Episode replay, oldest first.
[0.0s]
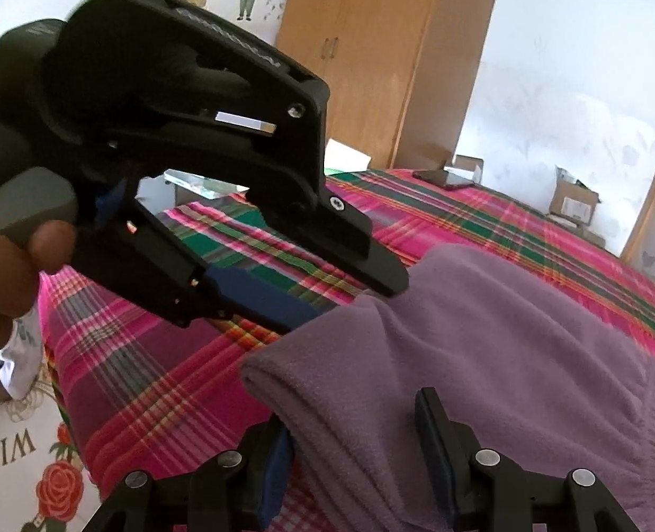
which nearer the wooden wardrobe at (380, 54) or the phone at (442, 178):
the phone
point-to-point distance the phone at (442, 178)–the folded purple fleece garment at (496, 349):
0.480 metres
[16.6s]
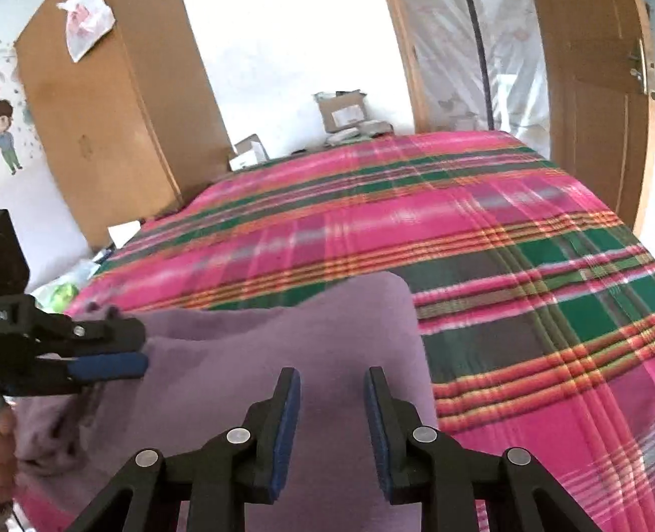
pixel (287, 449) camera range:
0.077 metres
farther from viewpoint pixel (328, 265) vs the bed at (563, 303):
pixel (328, 265)
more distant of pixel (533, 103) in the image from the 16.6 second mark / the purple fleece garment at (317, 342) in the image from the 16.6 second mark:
pixel (533, 103) in the image from the 16.6 second mark
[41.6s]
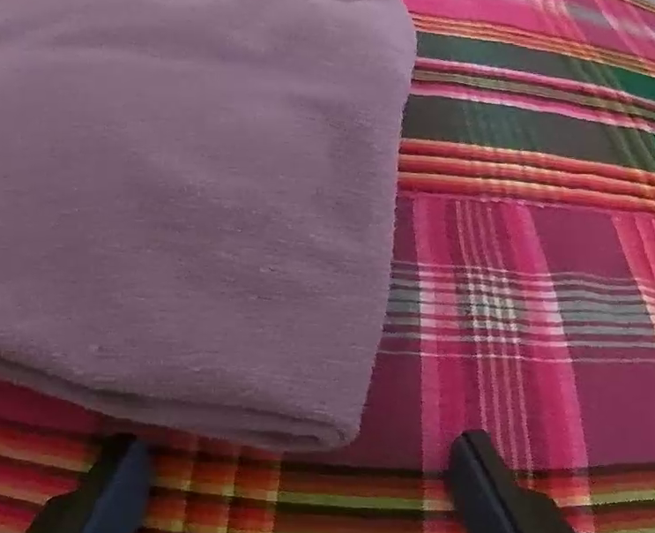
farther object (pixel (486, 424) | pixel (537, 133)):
pixel (537, 133)
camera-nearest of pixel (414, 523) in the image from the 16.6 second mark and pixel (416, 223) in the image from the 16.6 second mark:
pixel (414, 523) in the image from the 16.6 second mark
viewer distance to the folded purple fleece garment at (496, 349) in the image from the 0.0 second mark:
0.143 metres
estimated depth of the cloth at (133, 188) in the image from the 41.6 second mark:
0.126 metres
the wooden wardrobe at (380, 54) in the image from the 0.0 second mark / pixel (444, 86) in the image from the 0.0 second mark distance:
0.308 metres
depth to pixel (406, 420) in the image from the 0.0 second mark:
0.107 metres
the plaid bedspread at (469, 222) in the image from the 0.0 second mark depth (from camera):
0.393 metres
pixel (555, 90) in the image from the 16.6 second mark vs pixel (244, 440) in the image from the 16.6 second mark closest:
pixel (244, 440) in the image from the 16.6 second mark
